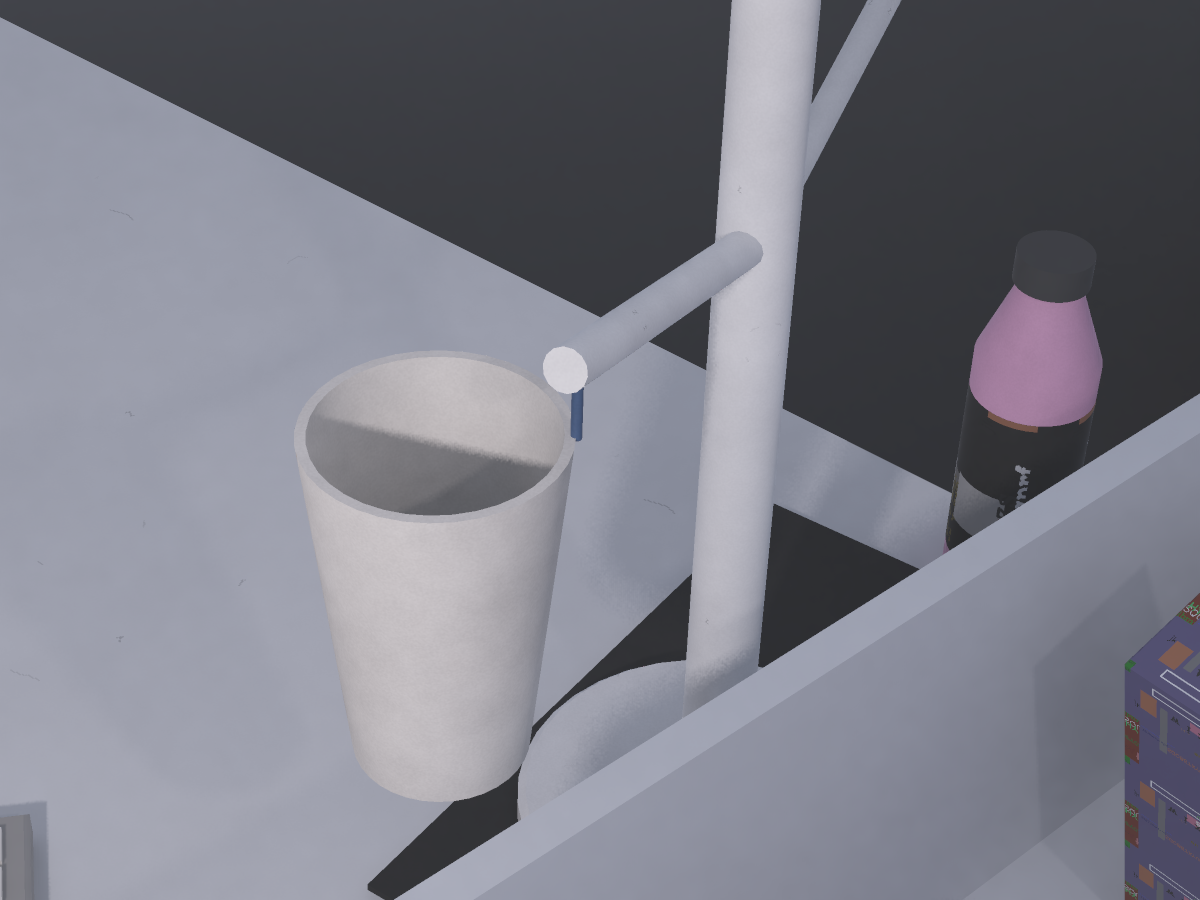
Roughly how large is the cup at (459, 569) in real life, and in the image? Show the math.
True span ≈ 12.6 cm
Opposite edges: (417, 351), (501, 783)
Span in pixels = sqrt((501 - 417)^2 + (783 - 351)^2) = 440 px
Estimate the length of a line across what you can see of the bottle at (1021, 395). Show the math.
True span ≈ 4.9 cm
Opposite edges: (968, 387), (1094, 407)
Span in pixels = sqrt((1094 - 968)^2 + (407 - 387)^2) = 128 px
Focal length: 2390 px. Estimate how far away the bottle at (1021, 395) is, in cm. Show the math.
Depth = focal length * true span / span in pixels = 2390 * 4.9 / 128 = 91.5 cm
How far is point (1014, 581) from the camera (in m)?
0.76
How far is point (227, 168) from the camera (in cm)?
123.9
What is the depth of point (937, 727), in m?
0.77
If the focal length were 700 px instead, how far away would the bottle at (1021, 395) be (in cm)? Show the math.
Depth = focal length * true span / span in pixels = 700 * 4.9 / 128 = 26.8 cm
